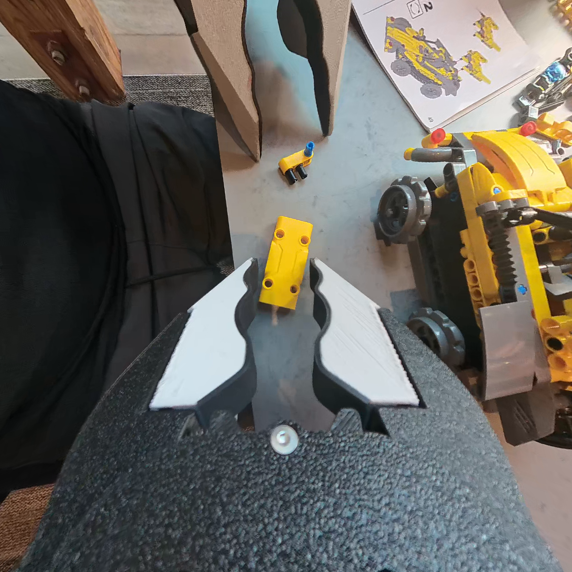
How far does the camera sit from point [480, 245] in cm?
12.5
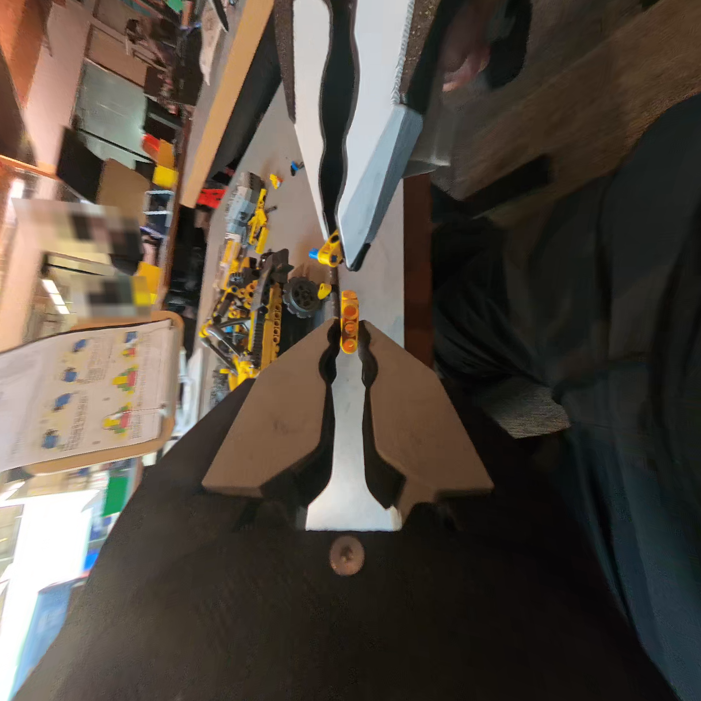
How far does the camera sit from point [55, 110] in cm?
465.7
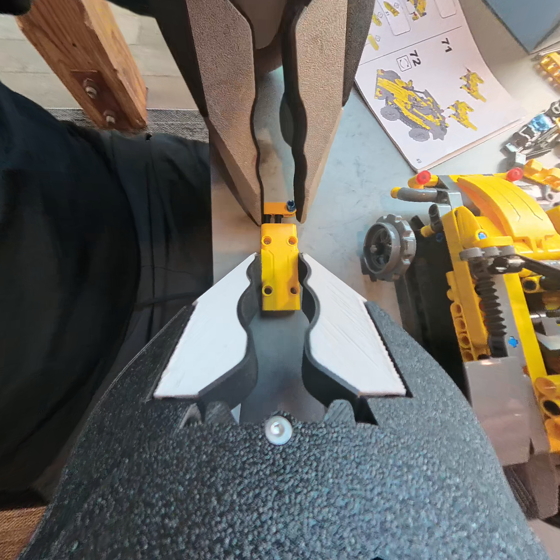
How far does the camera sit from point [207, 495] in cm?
4.2
